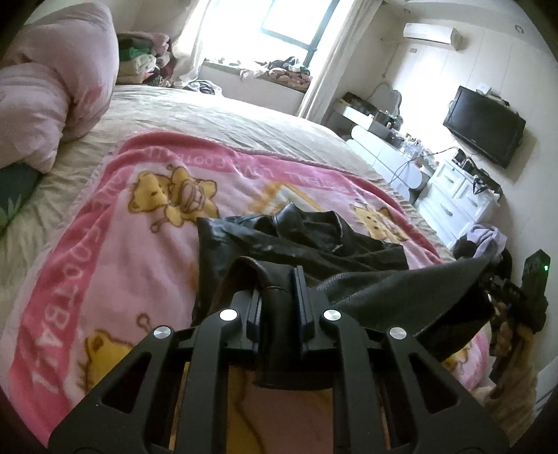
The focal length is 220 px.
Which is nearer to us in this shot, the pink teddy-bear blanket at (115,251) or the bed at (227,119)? the pink teddy-bear blanket
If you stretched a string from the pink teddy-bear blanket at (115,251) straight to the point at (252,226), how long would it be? approximately 23.5 cm
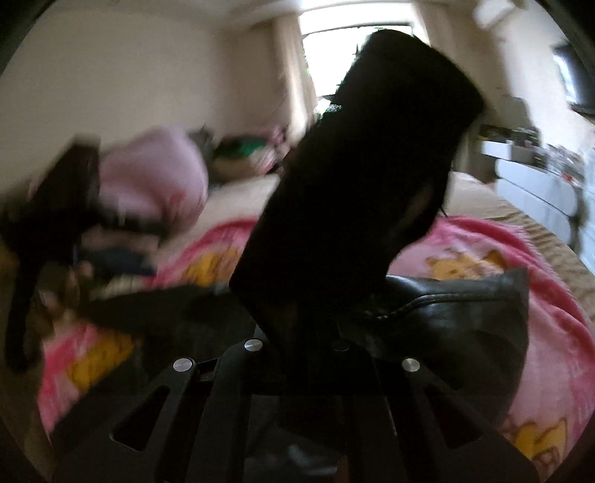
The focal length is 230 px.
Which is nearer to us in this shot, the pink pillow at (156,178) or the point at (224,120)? the pink pillow at (156,178)
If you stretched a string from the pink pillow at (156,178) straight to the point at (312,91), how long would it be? approximately 225.3 cm
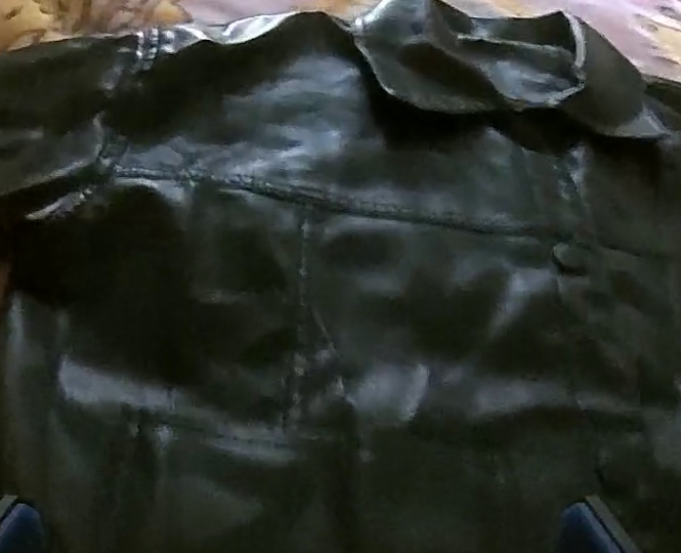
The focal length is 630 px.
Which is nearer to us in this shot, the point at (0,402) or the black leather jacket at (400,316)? the point at (0,402)
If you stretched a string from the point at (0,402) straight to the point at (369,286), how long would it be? approximately 14.5 cm
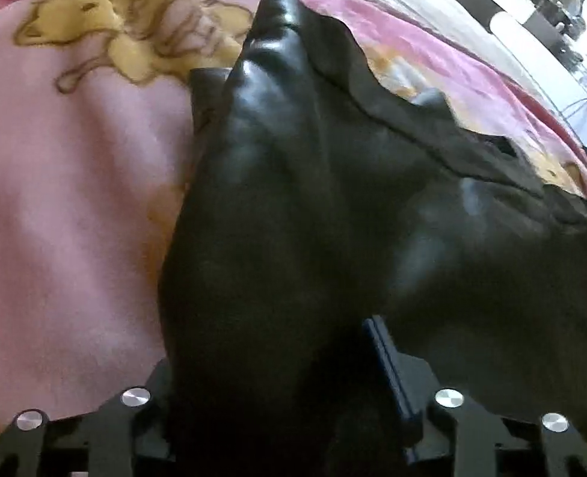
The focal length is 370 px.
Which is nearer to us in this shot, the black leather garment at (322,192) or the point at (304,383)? the point at (304,383)
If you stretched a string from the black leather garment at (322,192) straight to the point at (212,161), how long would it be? approximately 4.4 cm
